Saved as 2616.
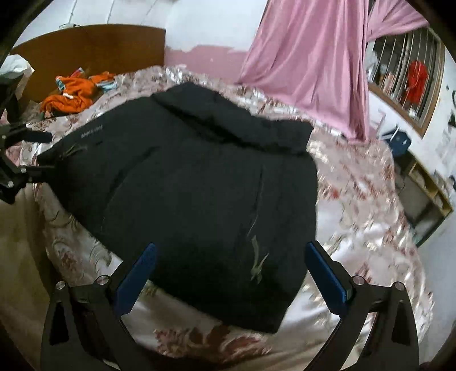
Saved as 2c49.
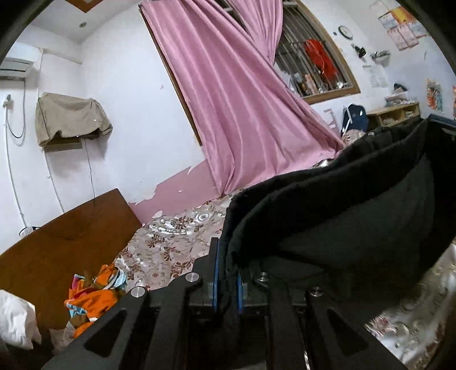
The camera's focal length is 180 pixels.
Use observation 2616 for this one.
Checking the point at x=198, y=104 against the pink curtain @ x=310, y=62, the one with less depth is the point at x=198, y=104.
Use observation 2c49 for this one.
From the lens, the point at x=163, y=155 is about 149 cm away.
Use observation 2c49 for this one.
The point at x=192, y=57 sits 107 cm from the camera.
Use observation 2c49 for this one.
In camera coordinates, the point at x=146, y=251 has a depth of 104 cm.
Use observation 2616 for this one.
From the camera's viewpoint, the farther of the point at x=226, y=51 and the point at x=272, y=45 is the point at x=226, y=51.
